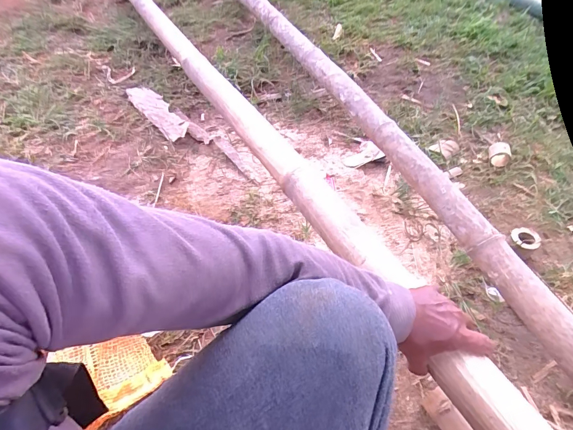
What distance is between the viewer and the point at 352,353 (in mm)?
246

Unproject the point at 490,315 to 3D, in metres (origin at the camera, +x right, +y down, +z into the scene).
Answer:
(0.441, 0.217, 0.752)

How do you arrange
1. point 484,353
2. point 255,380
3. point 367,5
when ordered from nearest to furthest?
point 255,380
point 484,353
point 367,5

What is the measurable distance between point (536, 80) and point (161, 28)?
1.505 m

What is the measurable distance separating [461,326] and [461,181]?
2.377ft

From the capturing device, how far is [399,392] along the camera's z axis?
23.98 inches

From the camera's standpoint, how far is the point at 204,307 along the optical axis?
259 millimetres

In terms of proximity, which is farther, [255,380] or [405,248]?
[405,248]

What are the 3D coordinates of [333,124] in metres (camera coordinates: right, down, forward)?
(0.161, -0.315, 1.201)

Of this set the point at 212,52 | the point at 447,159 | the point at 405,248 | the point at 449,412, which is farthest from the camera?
the point at 212,52

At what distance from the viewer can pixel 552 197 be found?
3.284 feet

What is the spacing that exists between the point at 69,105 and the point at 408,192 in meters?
1.167

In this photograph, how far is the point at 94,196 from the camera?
0.705 ft

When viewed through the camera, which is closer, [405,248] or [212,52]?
[405,248]

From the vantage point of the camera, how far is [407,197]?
37.94 inches

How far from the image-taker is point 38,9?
1.634 meters

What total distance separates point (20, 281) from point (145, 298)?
73 millimetres

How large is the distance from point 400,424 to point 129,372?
1.494 ft

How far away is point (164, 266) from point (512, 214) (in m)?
1.020

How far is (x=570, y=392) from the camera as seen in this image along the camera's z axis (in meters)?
0.628

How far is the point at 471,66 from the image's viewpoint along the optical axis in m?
1.457

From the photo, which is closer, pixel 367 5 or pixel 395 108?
pixel 395 108

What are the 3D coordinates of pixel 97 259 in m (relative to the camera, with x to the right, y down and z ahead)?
(-0.108, 0.025, 0.198)
